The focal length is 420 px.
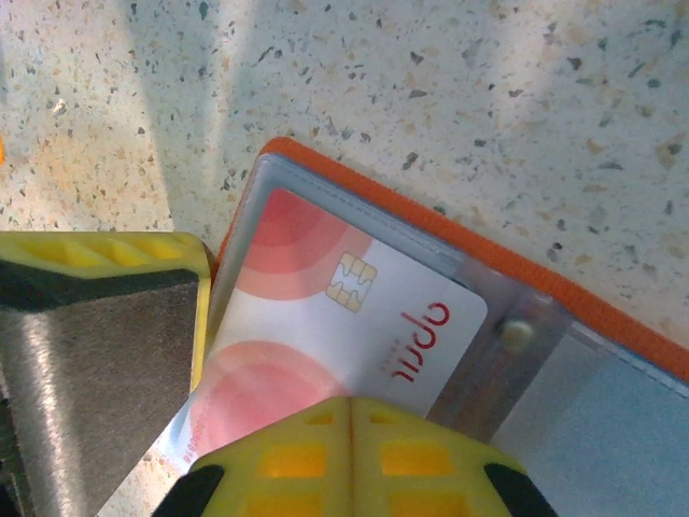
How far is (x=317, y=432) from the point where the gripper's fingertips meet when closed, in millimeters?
21

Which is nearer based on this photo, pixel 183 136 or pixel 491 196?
pixel 491 196

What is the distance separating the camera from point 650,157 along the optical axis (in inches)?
2.94

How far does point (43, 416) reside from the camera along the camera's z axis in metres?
0.065

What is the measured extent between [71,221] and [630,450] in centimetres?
17.3

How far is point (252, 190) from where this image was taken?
101mm

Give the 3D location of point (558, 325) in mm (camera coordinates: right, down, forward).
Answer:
(40, 12, 79)

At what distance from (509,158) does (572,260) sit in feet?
0.077

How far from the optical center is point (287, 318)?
0.324 ft

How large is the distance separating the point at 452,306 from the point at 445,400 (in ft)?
0.064

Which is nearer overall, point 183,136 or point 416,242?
point 416,242

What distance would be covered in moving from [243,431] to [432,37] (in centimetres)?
10.3

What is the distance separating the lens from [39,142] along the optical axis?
0.499ft

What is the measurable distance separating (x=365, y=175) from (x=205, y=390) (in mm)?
71

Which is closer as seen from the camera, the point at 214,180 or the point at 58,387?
the point at 58,387

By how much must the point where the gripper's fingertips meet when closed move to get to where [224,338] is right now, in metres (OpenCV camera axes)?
(-0.032, -0.015, 0.015)

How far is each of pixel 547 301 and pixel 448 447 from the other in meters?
0.033

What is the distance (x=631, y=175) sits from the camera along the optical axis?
3.00 inches

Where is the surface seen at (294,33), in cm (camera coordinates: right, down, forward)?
(-1.3, -5.6, 10.3)

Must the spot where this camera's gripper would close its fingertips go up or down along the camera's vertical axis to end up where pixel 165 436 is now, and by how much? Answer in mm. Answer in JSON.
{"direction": "down", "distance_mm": 22}

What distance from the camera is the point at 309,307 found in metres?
0.096

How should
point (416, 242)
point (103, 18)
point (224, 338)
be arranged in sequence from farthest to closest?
point (103, 18)
point (224, 338)
point (416, 242)

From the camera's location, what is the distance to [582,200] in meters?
0.080

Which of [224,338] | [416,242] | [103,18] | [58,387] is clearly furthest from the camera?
[103,18]

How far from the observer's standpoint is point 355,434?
0.073 meters

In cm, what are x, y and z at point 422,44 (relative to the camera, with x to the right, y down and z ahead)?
(1.6, -4.7, 9.0)

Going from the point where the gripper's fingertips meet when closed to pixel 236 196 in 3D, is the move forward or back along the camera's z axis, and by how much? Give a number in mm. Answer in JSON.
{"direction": "forward", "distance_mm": 22}
